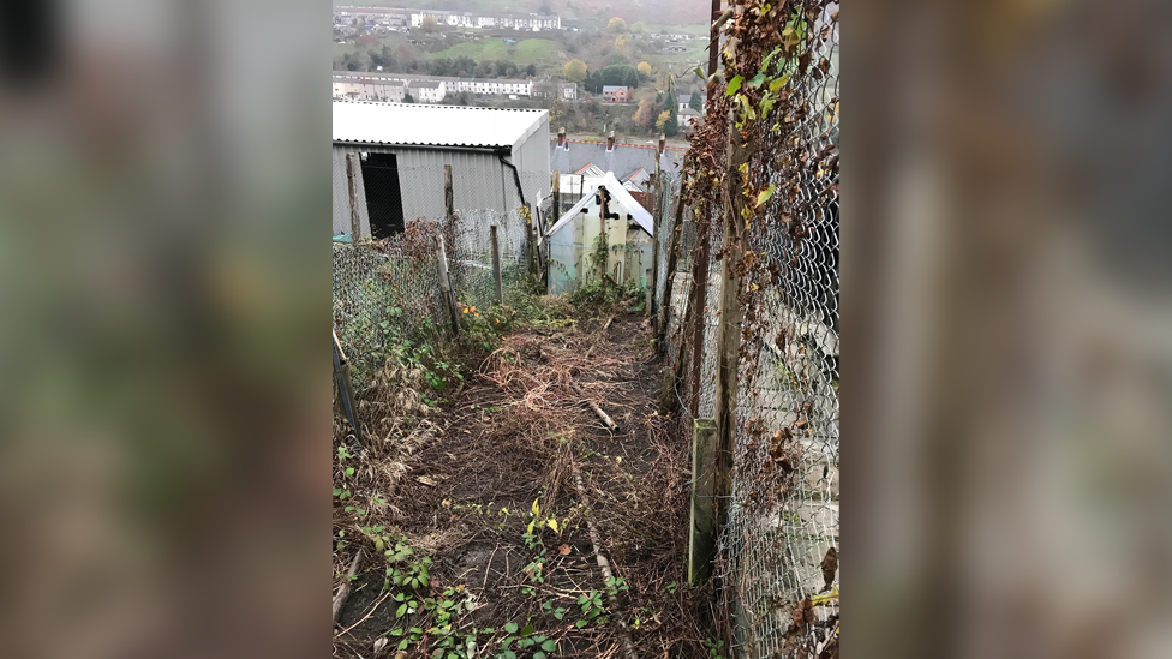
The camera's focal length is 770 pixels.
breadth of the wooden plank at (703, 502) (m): 0.1
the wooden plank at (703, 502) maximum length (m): 0.8
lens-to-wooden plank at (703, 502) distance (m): 3.7
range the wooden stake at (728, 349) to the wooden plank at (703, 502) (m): 0.8
